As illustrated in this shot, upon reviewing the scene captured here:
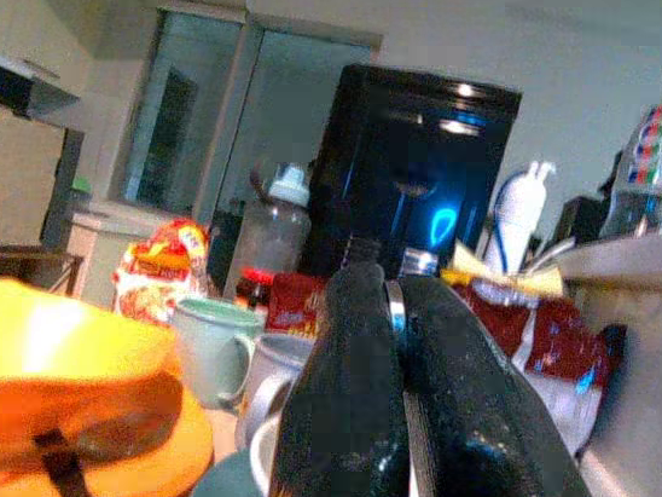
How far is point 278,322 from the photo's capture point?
50.8 cm

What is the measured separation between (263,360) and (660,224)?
54.6cm

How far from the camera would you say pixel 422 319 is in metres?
0.074

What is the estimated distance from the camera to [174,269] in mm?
566

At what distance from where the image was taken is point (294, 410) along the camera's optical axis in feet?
0.203

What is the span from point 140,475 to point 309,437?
9.96 inches

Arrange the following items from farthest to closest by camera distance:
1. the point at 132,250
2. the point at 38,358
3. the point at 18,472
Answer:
1. the point at 132,250
2. the point at 38,358
3. the point at 18,472

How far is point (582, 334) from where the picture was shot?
1.373 feet

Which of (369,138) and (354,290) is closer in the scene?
(354,290)

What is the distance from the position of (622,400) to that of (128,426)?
0.375m

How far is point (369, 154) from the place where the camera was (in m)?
0.703

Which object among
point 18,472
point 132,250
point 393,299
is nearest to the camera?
point 393,299

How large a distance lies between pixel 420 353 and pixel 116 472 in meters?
0.259

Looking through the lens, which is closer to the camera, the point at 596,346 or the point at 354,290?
the point at 354,290

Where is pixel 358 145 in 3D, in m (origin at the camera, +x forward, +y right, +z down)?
(0.709, 0.039, -0.148)

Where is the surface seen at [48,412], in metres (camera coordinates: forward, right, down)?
(0.266, -0.152, 0.088)

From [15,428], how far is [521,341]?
0.370 m

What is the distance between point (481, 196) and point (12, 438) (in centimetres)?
57.1

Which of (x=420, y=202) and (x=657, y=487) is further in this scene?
(x=420, y=202)

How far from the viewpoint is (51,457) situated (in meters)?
0.265

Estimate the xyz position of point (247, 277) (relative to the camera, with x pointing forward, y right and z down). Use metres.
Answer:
(0.586, -0.100, 0.035)

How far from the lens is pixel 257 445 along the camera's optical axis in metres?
0.198

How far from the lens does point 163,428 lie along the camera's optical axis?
1.060ft
